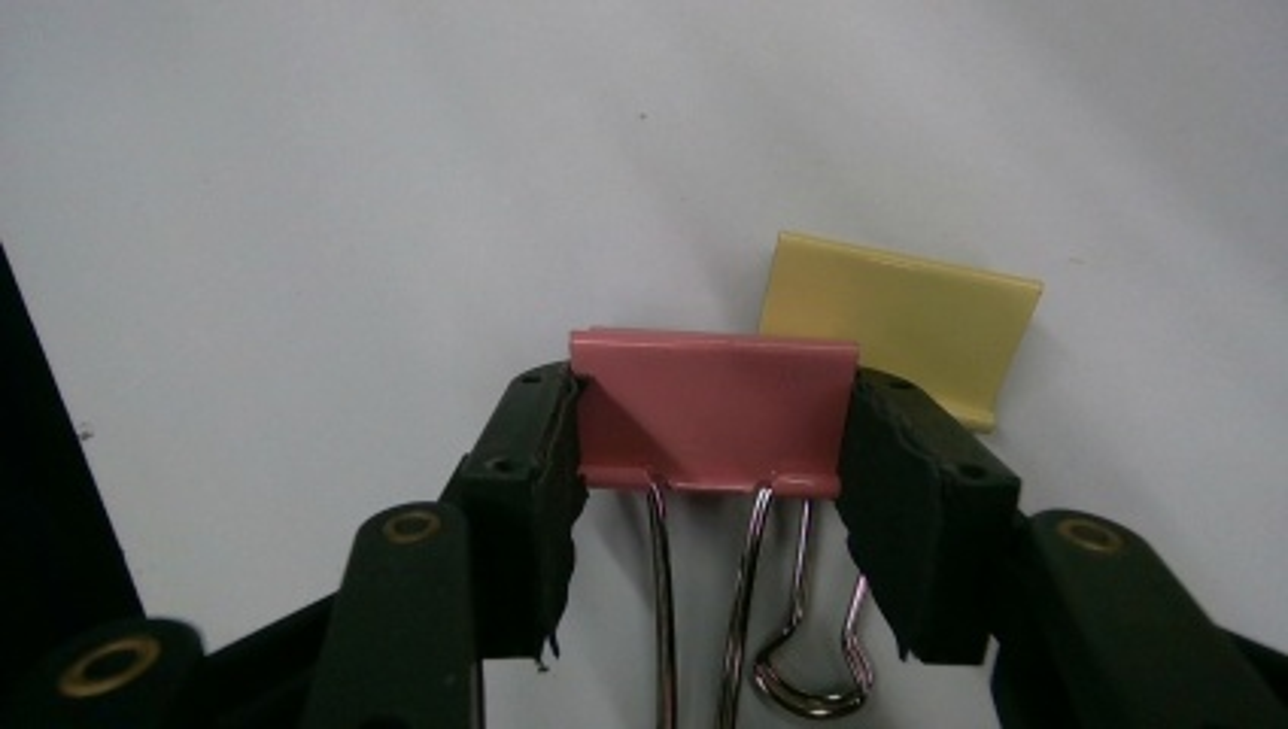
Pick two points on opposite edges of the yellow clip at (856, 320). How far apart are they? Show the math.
Actual size ≈ 4.0 cm
Endpoints: (768, 300), (1013, 356)
Apparent size = sqrt((1013 - 768)^2 + (356 - 300)^2) = 251 px
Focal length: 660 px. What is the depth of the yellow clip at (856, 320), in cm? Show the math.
Distance from the camera = focal length * actual size / apparent size = 660 * 4.0 / 251 = 10.5 cm
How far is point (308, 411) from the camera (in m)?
0.13
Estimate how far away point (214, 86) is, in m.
0.16
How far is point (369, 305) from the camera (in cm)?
13.7
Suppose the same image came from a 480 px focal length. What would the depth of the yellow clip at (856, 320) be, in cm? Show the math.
Distance from the camera = focal length * actual size / apparent size = 480 * 4.0 / 251 = 7.6 cm
